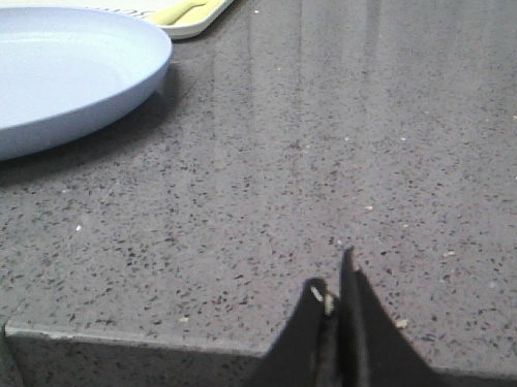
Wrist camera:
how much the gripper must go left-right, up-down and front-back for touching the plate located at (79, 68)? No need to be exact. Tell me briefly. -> 19 cm to the left, 1 cm up and 28 cm forward.
